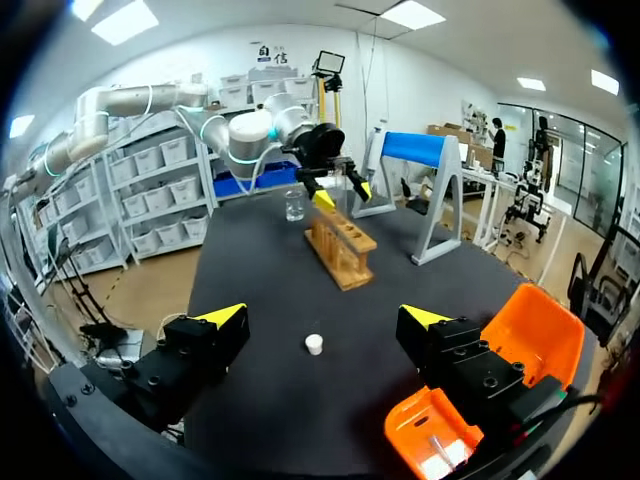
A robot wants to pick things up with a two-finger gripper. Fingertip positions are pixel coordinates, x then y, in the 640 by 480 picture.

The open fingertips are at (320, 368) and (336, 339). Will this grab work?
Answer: No

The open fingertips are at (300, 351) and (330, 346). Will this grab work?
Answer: Yes

